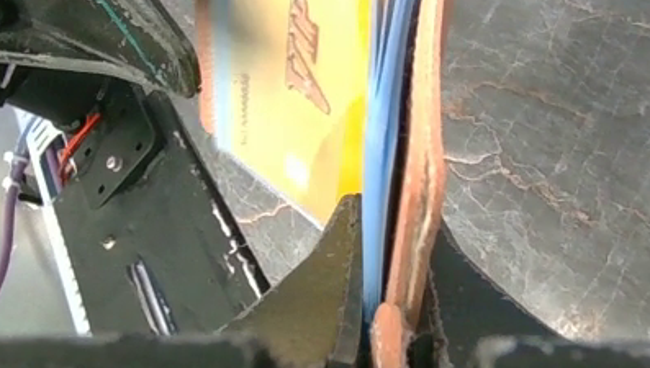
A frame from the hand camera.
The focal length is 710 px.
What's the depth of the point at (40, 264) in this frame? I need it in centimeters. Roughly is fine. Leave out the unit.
52
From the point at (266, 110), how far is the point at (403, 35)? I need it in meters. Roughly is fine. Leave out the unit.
0.09
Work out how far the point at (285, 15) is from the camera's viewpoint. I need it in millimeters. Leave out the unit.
162
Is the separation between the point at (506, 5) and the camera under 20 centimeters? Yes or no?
no
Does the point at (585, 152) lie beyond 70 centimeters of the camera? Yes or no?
no
